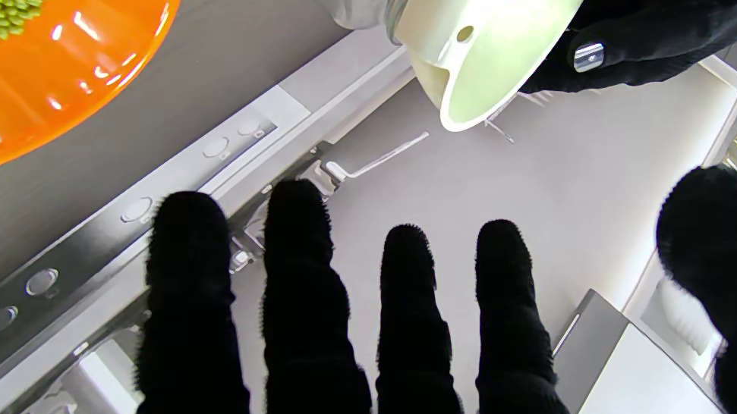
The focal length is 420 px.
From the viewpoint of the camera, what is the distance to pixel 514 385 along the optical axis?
4.03 inches

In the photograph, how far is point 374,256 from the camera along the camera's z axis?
1.501ft

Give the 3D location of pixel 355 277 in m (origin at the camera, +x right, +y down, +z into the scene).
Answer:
(-0.013, 0.075, 0.447)

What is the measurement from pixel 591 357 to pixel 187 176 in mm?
482

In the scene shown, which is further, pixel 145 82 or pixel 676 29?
pixel 145 82

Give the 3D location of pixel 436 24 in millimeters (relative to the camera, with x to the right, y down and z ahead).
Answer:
(29, -77, 172)

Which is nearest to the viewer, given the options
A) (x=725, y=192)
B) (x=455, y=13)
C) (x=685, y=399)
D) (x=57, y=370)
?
(x=725, y=192)

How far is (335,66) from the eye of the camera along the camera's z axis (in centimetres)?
53.4

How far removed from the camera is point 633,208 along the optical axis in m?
0.524

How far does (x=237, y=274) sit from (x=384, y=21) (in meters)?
0.315

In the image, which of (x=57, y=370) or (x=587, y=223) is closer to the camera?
(x=57, y=370)

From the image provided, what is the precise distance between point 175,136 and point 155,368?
0.404m

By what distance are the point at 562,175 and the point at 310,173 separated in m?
0.322

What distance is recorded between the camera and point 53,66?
21.0 cm

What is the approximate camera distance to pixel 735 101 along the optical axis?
612 millimetres

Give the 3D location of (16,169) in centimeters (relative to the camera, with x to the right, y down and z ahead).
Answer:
(-25.0, -2.7, 30.6)

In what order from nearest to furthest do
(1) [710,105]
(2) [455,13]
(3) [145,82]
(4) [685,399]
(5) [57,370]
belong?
(2) [455,13], (3) [145,82], (5) [57,370], (4) [685,399], (1) [710,105]

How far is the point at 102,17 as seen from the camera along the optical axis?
0.685 ft

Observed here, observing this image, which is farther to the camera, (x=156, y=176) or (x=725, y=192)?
(x=156, y=176)

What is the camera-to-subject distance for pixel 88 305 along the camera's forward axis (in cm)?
40.4

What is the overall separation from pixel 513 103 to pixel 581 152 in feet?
0.370

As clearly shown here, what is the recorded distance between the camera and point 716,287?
0.059 m

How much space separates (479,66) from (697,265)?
0.183 metres
